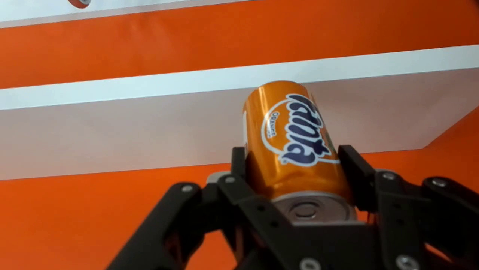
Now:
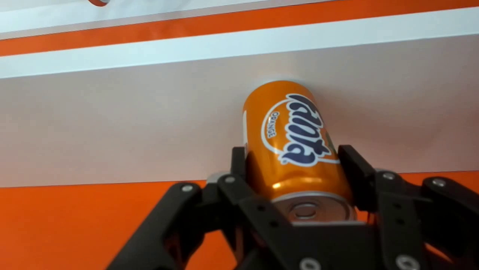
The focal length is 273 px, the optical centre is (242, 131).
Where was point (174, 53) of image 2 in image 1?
[170, 87]
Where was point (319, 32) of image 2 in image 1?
[274, 72]
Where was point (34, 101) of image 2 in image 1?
[59, 119]
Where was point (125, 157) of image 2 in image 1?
[127, 153]
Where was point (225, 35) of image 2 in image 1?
[207, 72]
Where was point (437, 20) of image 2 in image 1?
[353, 64]
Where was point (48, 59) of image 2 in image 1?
[70, 90]
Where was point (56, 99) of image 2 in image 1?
[77, 118]
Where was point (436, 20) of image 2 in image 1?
[352, 64]
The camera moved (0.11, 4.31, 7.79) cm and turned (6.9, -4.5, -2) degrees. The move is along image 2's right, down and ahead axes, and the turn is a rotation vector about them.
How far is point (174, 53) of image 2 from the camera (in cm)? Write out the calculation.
In image 1: (170, 87)
Lens distortion: small
Corrected for the turn = (170, 87) rotated by (-6.9, 4.5, 2) degrees = (194, 119)
Parallax in y = 119 - 53 = 66 px
Pixels from centre = 119 - 131 = -12 px
Depth = (focal length * move down - pixels from centre * move ahead) / parallax = (273 * 4.31 - (-12) * 7.79) / 66 = (1176.63 - (-93.48)) / 66 = 1270.11 / 66 = 19.2 cm
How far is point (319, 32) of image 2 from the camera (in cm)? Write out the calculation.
In image 1: (274, 72)
Lens distortion: small
Corrected for the turn = (274, 72) rotated by (-6.9, 4.5, 2) degrees = (297, 107)
Parallax in y = 107 - 32 = 75 px
Pixels from centre = 107 - 131 = -24 px
Depth = (focal length * move down - pixels from centre * move ahead) / parallax = (273 * 4.31 - (-24) * 7.79) / 75 = (1176.63 - (-186.96)) / 75 = 1363.59 / 75 = 18.2 cm
